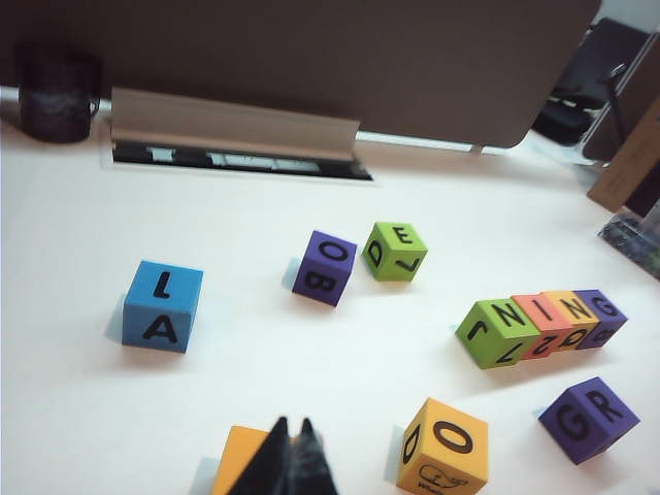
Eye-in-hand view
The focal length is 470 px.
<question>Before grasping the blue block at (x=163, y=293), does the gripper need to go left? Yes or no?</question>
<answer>Yes.</answer>
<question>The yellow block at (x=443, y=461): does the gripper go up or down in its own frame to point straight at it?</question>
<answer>Down.</answer>
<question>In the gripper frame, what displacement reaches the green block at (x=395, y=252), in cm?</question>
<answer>Right by 6.9cm, then down by 17.8cm, then forward by 39.3cm.</answer>
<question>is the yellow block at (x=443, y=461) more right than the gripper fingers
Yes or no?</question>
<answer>Yes.</answer>
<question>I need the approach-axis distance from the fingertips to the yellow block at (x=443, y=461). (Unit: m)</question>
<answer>0.152m.</answer>
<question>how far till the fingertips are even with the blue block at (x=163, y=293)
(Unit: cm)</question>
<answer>24.2cm.</answer>
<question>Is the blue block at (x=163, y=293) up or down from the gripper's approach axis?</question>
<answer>Down.</answer>
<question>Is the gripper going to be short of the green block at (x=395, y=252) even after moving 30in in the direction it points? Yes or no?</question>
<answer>No.</answer>
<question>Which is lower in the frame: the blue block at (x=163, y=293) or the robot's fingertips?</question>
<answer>The robot's fingertips.</answer>
